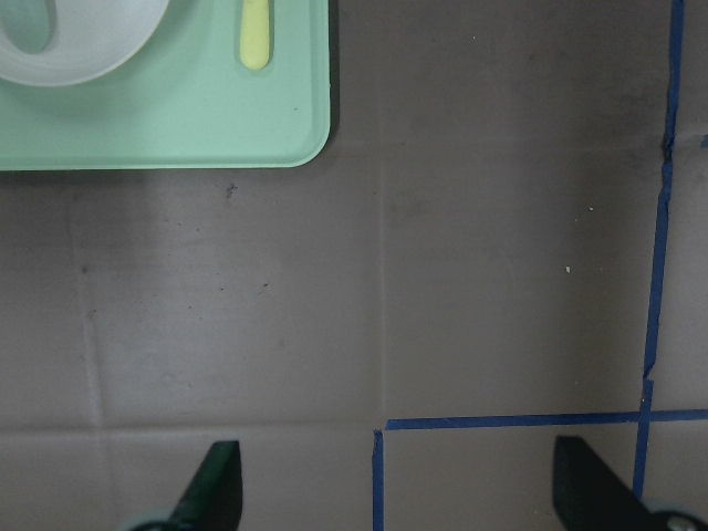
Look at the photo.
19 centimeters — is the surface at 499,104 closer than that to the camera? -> no
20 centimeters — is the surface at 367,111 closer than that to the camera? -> no
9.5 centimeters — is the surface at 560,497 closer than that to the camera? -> no
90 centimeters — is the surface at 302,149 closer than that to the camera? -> yes
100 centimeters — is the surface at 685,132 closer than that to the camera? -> yes
